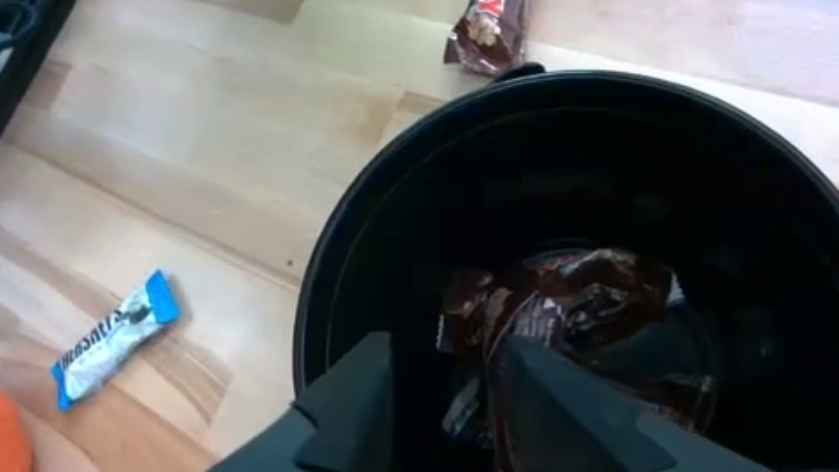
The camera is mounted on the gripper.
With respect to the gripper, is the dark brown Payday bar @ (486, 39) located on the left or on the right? Right
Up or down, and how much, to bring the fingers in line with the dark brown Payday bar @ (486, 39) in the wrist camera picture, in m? 0.06 metres up
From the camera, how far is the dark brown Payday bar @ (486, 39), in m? Approx. 0.28 metres
